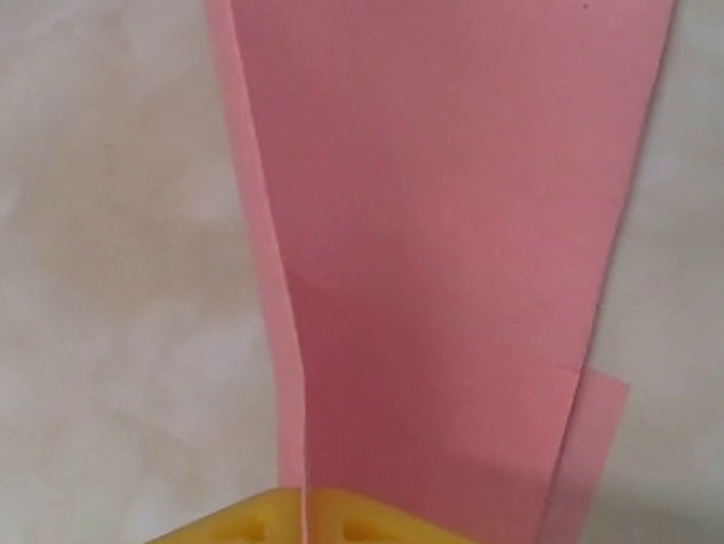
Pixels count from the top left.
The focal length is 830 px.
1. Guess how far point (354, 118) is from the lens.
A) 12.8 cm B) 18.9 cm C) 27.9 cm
A
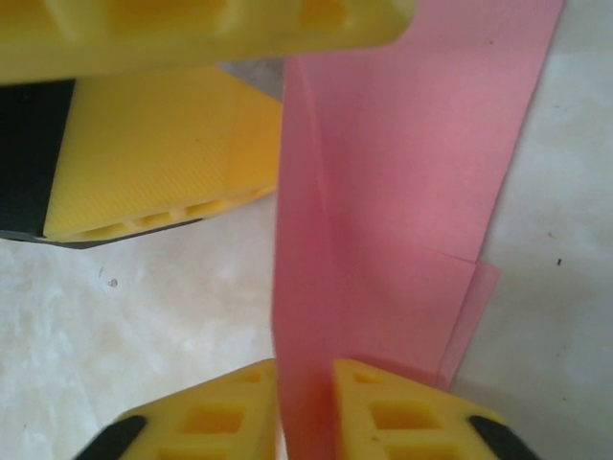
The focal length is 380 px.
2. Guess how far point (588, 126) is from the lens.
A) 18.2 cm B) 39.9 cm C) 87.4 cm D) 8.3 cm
D
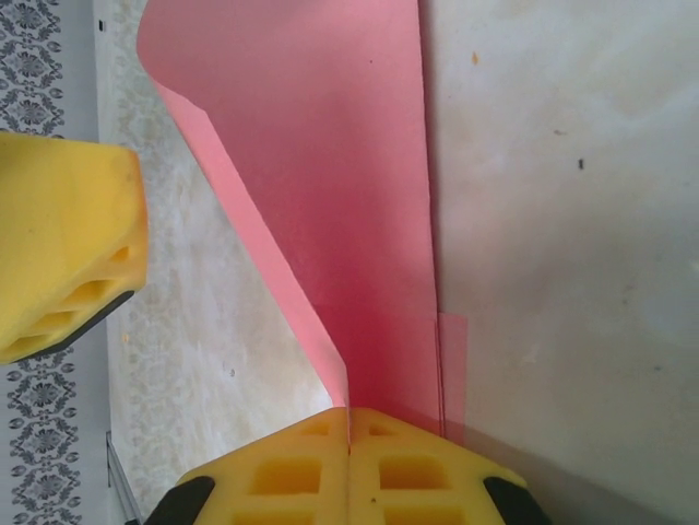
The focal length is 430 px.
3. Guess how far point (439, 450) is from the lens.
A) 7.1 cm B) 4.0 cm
A
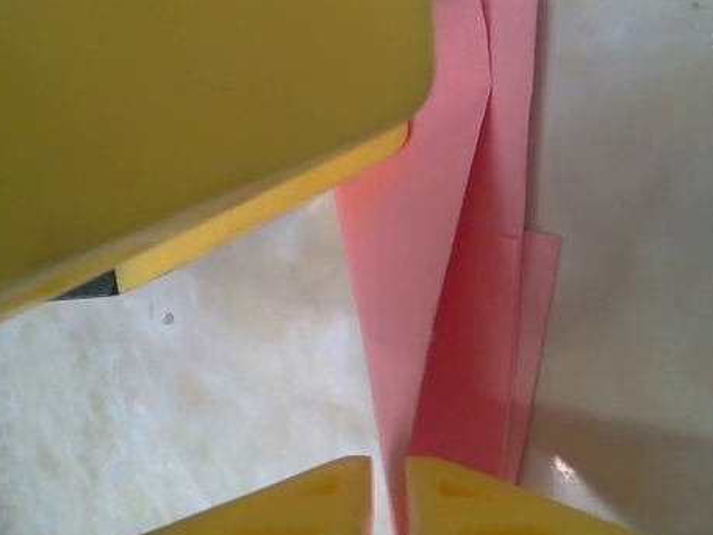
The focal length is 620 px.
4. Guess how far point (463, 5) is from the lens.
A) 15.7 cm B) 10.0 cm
B
